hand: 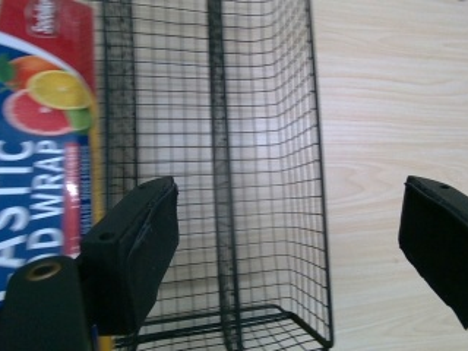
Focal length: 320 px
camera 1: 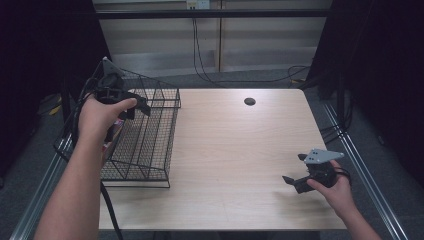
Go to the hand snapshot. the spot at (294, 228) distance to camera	336 millimetres
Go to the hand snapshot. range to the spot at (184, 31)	331 millimetres
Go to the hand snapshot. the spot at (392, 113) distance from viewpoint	373 millimetres
